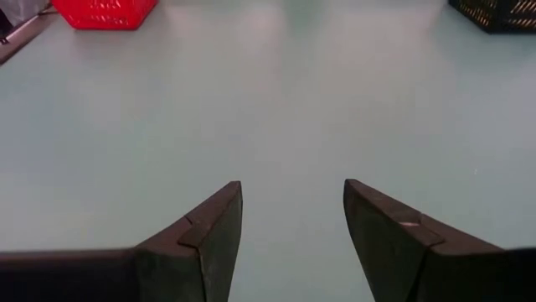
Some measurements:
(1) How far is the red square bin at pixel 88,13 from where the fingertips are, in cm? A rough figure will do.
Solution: 40
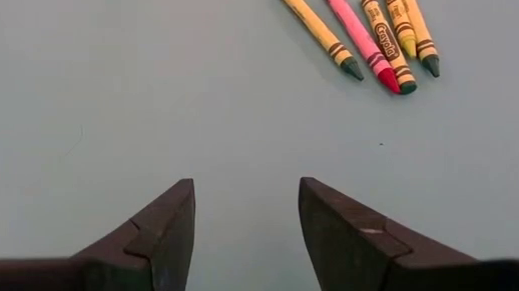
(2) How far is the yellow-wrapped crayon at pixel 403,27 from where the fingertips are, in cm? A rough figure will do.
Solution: 15
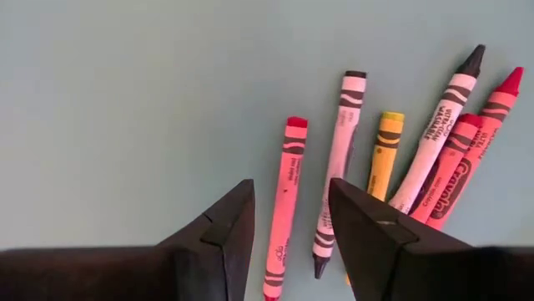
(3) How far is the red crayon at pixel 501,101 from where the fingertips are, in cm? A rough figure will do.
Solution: 9
